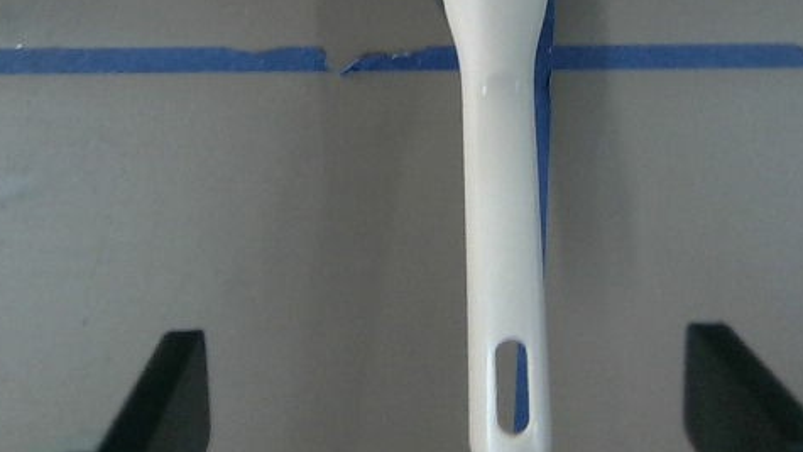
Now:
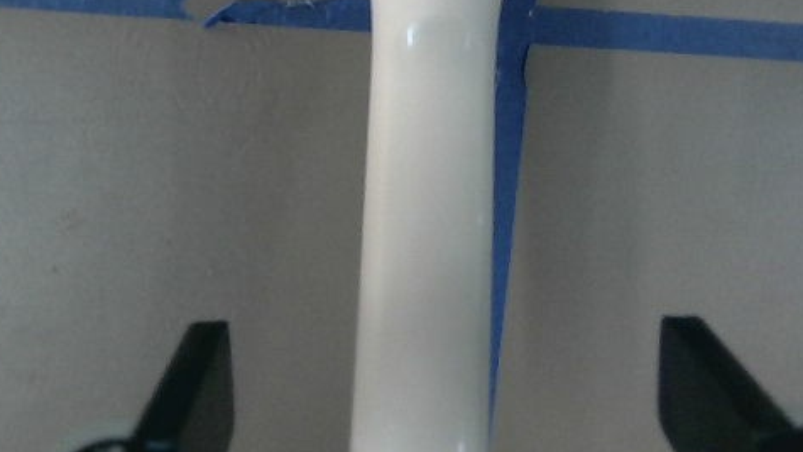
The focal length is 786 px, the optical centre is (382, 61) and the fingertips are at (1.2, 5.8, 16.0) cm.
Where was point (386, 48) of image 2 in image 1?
[469, 97]
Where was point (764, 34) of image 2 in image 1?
[706, 52]
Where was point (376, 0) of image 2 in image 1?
[461, 65]
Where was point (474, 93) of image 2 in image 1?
[521, 121]
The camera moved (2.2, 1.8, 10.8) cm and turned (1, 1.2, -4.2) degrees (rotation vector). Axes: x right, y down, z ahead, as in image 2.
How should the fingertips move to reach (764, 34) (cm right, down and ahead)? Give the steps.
In image 1: (706, 52)
Lens distortion: small
Corrected for the turn = (706, 52) rotated by (-1, -1.2, 4.2) degrees = (686, 89)
Shift in x = 686 - 764 = -78 px
Pixels from centre = 686 - 382 = 304 px
Depth = (focal length * move right - pixels from centre * move ahead) / shift = (786 * 2.2 - 304 * 10.8) / (-78) = (1729.2 - 3283.2) / (-78) = -1554 / (-78) = 19.9 cm
Right of the camera = (x - centre x) * depth / focal length = (764 - 382) * 19.9 / 786 = 9.7 cm
Down from the camera = (y - centre y) * depth / focal length = (34 - 61) * 19.9 / 786 = -0.7 cm
From the fingertips = (right, down, depth) - fingertips = (9.7, -0.7, 19.9) - (1.2, 5.8, 16.0) = (8.5, -6.5, 3.9) cm
Between the fingers? no
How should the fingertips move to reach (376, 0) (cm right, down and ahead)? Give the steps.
In image 1: (461, 65)
Lens distortion: small
Corrected for the turn = (461, 65) rotated by (-1, -1.2, 4.2) degrees = (443, 84)
Shift in y = 84 - 0 = 84 px
Pixels from centre = 84 - 61 = 23 px
Depth = (focal length * move down - pixels from centre * move ahead) / shift = (786 * 1.8 - 23 * 10.8) / 84 = (1414.8 - 248.4) / 84 = 1166.4 / 84 = 13.9 cm
Right of the camera = (x - centre x) * depth / focal length = (376 - 382) * 13.9 / 786 = -0.1 cm
Down from the camera = (y - centre y) * depth / focal length = (0 - 61) * 13.9 / 786 = -1.1 cm
From the fingertips = (right, down, depth) - fingertips = (-0.1, -1.1, 13.9) - (1.2, 5.8, 16.0) = (-1.3, -6.9, -2.1) cm
Between the fingers? no
